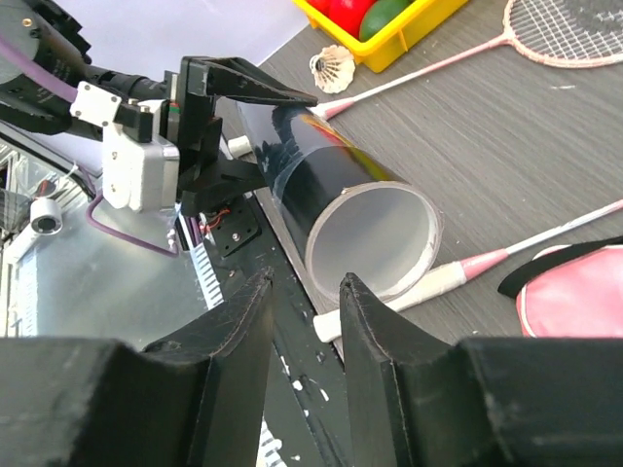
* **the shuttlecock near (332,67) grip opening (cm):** 6.2
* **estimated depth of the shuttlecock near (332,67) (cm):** 57.2
